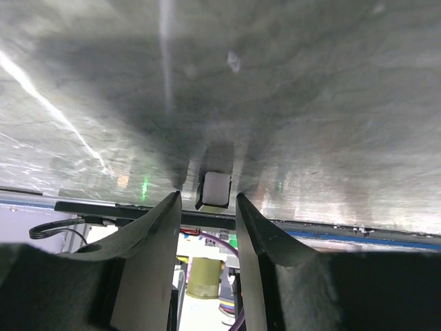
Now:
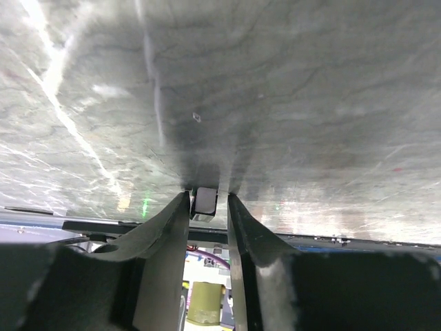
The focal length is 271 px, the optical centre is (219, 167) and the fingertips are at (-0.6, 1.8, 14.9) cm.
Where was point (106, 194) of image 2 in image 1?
[97, 176]
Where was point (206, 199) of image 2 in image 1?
[217, 188]
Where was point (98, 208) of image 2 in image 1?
[90, 190]
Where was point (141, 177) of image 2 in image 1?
[139, 159]
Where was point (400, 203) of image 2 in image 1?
out of view
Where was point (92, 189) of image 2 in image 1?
[79, 171]
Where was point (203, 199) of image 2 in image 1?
[213, 187]
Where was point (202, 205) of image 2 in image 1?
[211, 195]
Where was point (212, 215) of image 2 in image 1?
[224, 207]
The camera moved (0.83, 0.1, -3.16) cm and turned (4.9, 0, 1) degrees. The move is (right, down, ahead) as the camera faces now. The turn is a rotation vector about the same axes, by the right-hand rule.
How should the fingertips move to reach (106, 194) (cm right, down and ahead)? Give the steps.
Same point in image 1: (97, 176)
Lens distortion: small
Corrected for the turn = (97, 176) rotated by (-4.9, 0, -1) degrees = (97, 201)
Parallax in x = 97 − 106 = -9 px, too small to triangulate
Depth by eye ≈ 17.4 cm
Right of the camera = (x − centre x) × depth / focal length = (106 − 219) × 17.4 / 271 = -7.3 cm
Down from the camera = (y − centre y) × depth / focal length = (194 − 167) × 17.4 / 271 = 1.7 cm
Offset = (right, down, depth) − fingertips = (-7.3, 1.7, 17.4) − (-0.6, 1.8, 14.9) = (-6.7, -0.1, 2.5) cm
Would closing now pinch that exact spot? no
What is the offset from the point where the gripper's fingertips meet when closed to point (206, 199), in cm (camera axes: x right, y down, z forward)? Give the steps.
Same point in image 1: (217, 188)
Lens distortion: small
Corrected for the turn = (217, 188) rotated by (-4.9, 0, -1) degrees = (218, 212)
Parallax in y = 212 − 199 = 13 px
Pixels from centre = 212 − 167 = 45 px
Depth = (focal length × move down − pixels from centre × move ahead) / parallax = (271 × 0.1 − 45 × (-3.16)) / 13 = (27.1 − (-142.2)) / 13 = 169.3 / 13 = 13.0 cm
Right of the camera = (x − centre x) × depth / focal length = (206 − 219) × 13.0 / 271 = -0.6 cm
Down from the camera = (y − centre y) × depth / focal length = (199 − 167) × 13.0 / 271 = 1.5 cm
Offset = (right, down, depth) − fingertips = (-0.6, 1.5, 13.0) − (-0.6, 1.8, 14.9) = (0.0, -0.3, -1.9) cm
Would closing now pinch that exact spot? maybe
